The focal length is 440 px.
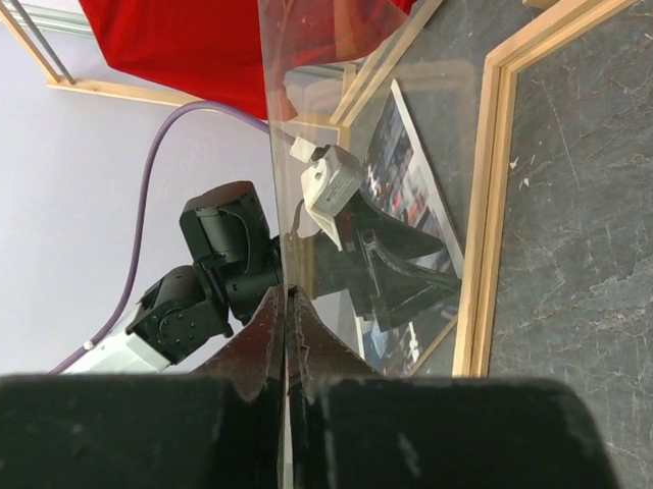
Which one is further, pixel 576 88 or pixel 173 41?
pixel 173 41

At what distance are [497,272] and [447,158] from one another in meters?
0.16

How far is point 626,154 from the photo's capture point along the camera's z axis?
27.2 centimetres

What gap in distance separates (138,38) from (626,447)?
0.56 meters

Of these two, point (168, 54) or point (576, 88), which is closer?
point (576, 88)

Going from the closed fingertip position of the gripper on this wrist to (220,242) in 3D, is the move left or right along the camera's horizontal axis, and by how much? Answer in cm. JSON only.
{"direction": "left", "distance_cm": 7.5}

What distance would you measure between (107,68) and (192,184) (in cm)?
27.6

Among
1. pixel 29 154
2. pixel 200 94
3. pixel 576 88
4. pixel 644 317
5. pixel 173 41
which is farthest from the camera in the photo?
pixel 29 154

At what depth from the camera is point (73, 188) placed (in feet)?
2.65

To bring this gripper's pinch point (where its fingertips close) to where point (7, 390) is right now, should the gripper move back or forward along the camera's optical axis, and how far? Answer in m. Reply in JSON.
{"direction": "back", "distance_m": 0.118}

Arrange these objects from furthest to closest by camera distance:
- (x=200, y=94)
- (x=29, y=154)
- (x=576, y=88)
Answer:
(x=29, y=154) > (x=200, y=94) > (x=576, y=88)

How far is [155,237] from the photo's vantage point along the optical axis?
0.84m

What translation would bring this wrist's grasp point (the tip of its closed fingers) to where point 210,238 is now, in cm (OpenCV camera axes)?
(-8.4, -2.2, 21.4)

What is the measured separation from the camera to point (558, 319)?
1.005ft

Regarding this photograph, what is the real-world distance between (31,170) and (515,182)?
83.7cm

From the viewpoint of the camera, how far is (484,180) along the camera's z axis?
38.0cm

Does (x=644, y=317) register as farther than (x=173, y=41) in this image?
No

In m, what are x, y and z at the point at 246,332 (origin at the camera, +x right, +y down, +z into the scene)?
(-0.018, 0.020, 0.099)

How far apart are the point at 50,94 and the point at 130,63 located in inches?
17.37

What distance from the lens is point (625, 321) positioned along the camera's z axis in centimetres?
25.9

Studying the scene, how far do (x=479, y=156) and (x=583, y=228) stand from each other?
0.12 metres

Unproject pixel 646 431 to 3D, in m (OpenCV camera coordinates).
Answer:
(0.165, 0.097, 0.240)

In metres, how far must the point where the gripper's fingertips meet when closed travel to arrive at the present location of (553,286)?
0.24

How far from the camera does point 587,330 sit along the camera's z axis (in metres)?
0.28

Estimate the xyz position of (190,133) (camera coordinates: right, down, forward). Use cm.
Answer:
(-27.5, -22.3, 87.0)

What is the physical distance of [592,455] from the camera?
1.24 inches

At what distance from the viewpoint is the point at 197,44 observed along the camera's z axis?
0.50 metres
